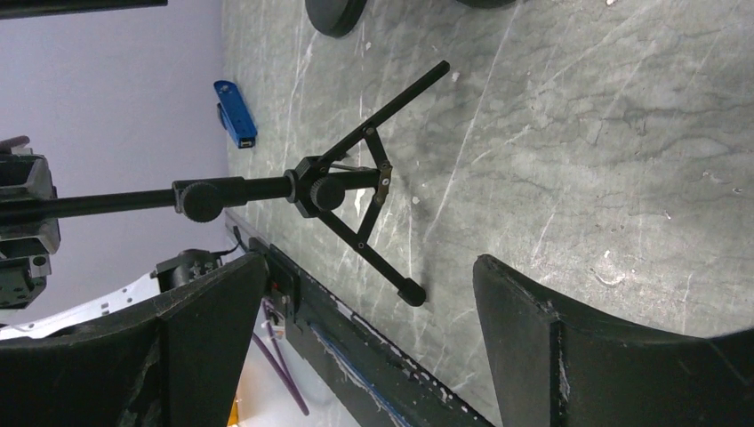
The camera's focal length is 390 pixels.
Distance from the claw tips to the small ribbed knob seen at [328, 190] is estimated at 0.10 m.
